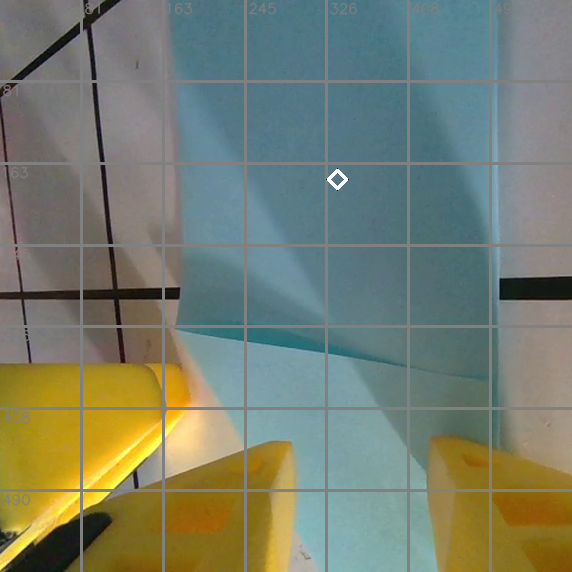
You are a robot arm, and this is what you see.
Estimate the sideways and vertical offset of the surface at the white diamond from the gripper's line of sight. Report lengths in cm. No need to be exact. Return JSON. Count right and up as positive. {"right_cm": 0, "up_cm": 5}
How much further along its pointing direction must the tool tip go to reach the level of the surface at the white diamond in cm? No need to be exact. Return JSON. {"estimate_cm": 4}
